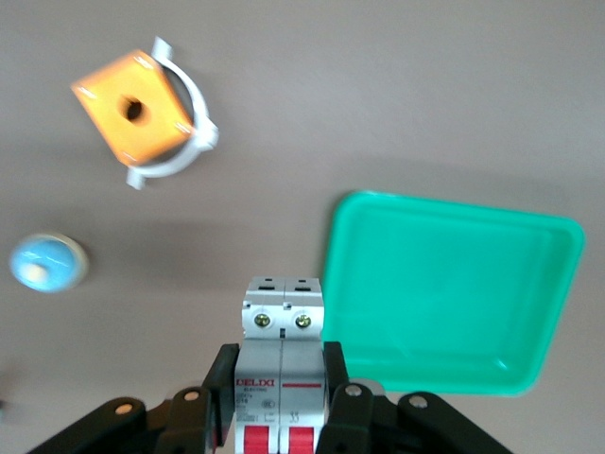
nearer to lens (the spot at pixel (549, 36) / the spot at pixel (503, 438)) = the spot at pixel (549, 36)
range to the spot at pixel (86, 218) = 0.411 m
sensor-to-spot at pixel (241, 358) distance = 0.144 m
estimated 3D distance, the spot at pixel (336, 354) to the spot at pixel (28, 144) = 0.412 m
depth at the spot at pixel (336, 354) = 0.146 m
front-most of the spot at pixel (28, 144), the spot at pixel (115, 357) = the spot at pixel (28, 144)
